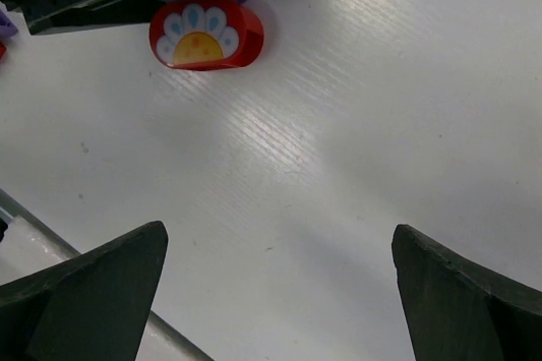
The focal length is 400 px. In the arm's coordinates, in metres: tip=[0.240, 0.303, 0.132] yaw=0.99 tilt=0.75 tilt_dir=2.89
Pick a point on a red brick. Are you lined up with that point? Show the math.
Red brick: at (204, 35)
Spot straight below the gripper: (337, 181)
Gap right in the image ≈ -0.071 m
Gap up in the image ≈ 0.088 m
Image right, in the arm's axes = (cos(yaw), sin(yaw)) = (cos(0.99), sin(0.99)) = (0.549, 0.836)
Image up, in the arm's axes = (-sin(yaw), cos(yaw)) = (-0.836, 0.549)
Move = gap right × image right + gap up × image up = -0.071 × (0.549, 0.836) + 0.088 × (-0.836, 0.549) = (-0.113, -0.011) m
Target = tip + move = (0.240, 0.303) + (-0.113, -0.011) = (0.127, 0.292) m
Length of the move = √((-0.113)² + (-0.011)²) = 0.114 m
Lined up (within 0.02 m)? 0.114 ≥ 0.02, so no
